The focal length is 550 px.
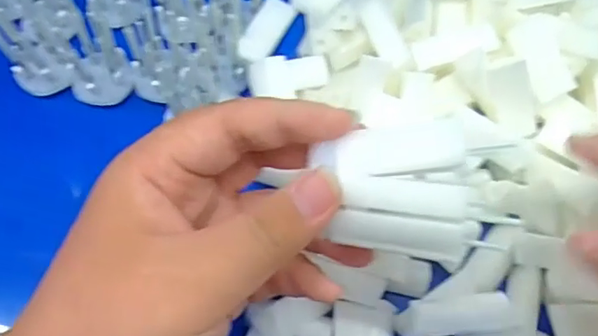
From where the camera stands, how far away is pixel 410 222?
18.9cm

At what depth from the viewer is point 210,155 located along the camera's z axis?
0.20 meters

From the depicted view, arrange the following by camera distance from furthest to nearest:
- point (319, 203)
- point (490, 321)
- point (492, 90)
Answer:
point (492, 90) > point (490, 321) > point (319, 203)

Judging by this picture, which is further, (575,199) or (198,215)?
(575,199)

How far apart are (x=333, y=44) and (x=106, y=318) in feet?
0.67

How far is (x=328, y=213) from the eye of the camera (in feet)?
0.59

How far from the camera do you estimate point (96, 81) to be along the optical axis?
34.1cm

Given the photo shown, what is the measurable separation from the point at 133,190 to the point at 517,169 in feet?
0.67

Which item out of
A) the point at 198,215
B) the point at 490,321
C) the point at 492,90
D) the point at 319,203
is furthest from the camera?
the point at 492,90

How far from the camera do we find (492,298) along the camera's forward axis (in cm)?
27.6

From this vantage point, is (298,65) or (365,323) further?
(298,65)

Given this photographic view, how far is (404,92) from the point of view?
0.30 meters

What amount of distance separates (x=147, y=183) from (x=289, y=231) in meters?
0.05

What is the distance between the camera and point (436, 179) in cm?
30.4

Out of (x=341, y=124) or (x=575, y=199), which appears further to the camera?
(x=575, y=199)

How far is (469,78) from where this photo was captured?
0.30 meters

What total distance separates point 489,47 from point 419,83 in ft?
0.13

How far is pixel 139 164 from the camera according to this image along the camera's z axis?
197mm

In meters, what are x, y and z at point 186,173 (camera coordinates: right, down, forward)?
(-0.041, 0.002, 0.199)

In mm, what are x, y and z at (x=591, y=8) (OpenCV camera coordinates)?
(165, -90, 312)

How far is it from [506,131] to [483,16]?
0.07m

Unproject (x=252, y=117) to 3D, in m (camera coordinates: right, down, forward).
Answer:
(-0.016, -0.018, 0.195)
